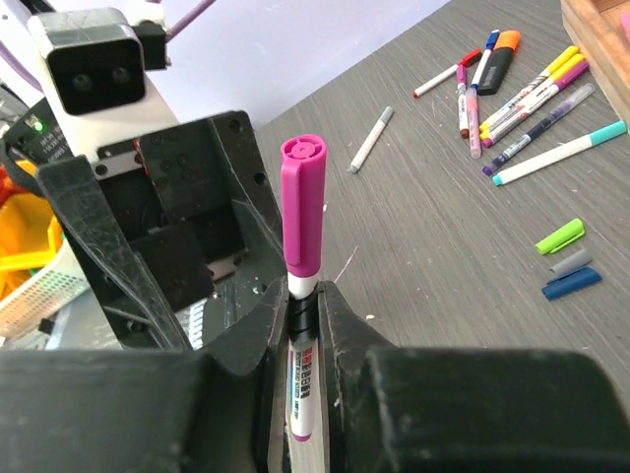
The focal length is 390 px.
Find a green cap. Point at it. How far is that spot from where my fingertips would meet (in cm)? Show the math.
Where the fingertips would meet: at (304, 287), depth ≈ 14.9 cm
Green cap: at (565, 236), depth ≈ 33.2 cm
Forward = object depth − fingertip depth = 33.2 − 14.9 = 18.3 cm
Right of the fingertips ≈ 22.4 cm
Down from the fingertips ≈ -2.2 cm
Total distance = √(forward² + right² + down²) = √(18.3² + 22.4² + (-2.2)²) = 29.0 cm
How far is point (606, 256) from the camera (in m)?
0.314
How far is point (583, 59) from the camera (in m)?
0.431
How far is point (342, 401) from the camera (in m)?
0.052
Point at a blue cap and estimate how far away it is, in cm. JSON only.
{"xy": [585, 276], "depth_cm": 30.6}
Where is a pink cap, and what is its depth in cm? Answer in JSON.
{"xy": [302, 171], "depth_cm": 9.8}
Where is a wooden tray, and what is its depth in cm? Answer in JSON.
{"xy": [592, 22], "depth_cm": 40.1}
